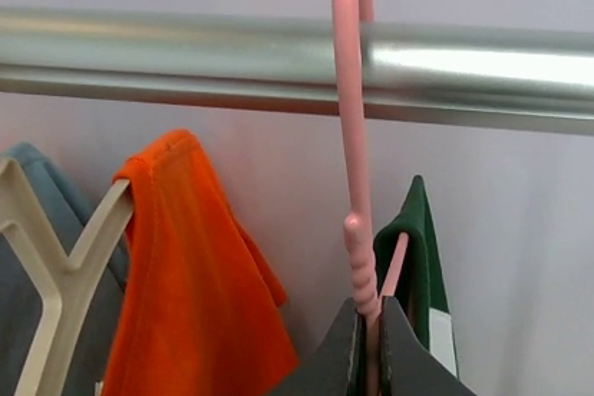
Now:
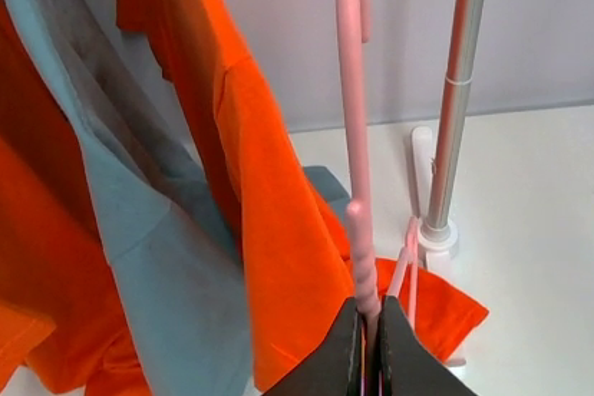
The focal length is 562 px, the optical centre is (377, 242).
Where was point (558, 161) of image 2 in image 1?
out of view
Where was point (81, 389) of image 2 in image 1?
out of view
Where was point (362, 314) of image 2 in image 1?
on the gripper
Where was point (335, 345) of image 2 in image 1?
on the gripper
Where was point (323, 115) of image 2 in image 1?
out of view
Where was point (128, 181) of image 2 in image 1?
out of view
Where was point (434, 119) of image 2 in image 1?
out of view
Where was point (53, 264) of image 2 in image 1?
out of view
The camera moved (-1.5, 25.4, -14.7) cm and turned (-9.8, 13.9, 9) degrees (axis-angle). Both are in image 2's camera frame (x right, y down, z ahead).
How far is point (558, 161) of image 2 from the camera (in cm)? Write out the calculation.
In image 1: out of view, so can't triangulate
Depth by eye ≈ 79.3 cm
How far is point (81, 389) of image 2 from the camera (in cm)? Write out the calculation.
In image 1: out of view, so can't triangulate
Depth by eye ≈ 56.8 cm
